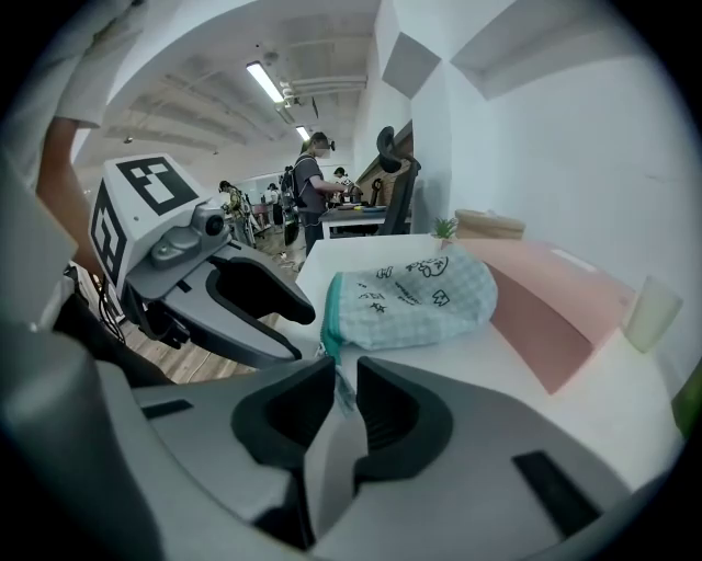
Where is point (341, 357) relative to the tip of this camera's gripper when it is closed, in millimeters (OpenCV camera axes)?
(0, 17, 29)

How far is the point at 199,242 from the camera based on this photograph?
10.0cm

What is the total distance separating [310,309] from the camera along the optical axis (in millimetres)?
152

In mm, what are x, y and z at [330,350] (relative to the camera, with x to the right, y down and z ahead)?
(-16, 61, 132)

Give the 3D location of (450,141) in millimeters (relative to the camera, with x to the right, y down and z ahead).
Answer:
(375, -504, 455)

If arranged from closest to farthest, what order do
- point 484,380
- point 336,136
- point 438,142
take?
point 484,380 < point 438,142 < point 336,136

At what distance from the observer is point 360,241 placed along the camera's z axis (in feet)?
1.56

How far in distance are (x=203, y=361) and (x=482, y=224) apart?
159.5 cm

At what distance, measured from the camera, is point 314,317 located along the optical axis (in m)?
0.15

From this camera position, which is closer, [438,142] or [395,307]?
[395,307]

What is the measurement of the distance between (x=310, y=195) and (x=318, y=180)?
143 millimetres

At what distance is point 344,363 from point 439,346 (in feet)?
0.29

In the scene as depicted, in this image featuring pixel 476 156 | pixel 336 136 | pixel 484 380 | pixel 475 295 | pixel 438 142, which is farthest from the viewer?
pixel 336 136

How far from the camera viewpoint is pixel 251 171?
13.258 feet

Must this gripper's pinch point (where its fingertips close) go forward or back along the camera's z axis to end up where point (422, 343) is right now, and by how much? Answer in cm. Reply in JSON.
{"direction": "forward", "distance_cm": 3.2}

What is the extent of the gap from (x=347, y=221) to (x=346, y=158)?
4018 mm

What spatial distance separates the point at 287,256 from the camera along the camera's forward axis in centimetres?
285.8

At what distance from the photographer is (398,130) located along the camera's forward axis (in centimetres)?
104.6

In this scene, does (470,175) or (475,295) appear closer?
(475,295)

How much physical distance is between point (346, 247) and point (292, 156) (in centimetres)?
533.7

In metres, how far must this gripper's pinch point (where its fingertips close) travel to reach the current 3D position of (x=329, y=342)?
0.03

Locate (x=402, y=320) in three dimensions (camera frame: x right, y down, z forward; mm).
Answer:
(48, 39, 143)

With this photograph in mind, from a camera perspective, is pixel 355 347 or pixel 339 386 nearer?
pixel 339 386

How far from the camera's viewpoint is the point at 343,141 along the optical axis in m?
3.81

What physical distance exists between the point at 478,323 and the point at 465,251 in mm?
71

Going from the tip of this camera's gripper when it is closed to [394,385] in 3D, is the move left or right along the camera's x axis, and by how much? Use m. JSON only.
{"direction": "right", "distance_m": 0.026}

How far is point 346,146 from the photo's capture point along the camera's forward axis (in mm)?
3874
